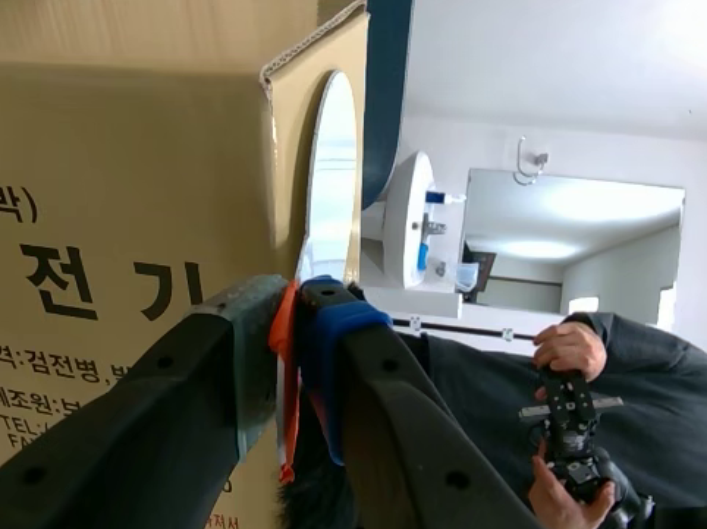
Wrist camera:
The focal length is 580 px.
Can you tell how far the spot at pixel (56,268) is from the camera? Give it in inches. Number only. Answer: 5.0
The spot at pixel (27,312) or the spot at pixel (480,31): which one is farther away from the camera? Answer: spot at pixel (480,31)
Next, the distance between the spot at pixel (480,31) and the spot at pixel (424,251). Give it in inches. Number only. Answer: 38.1
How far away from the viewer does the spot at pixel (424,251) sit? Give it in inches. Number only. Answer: 101.8
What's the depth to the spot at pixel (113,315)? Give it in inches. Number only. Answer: 5.1
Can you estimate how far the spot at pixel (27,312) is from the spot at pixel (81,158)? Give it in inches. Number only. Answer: 1.9
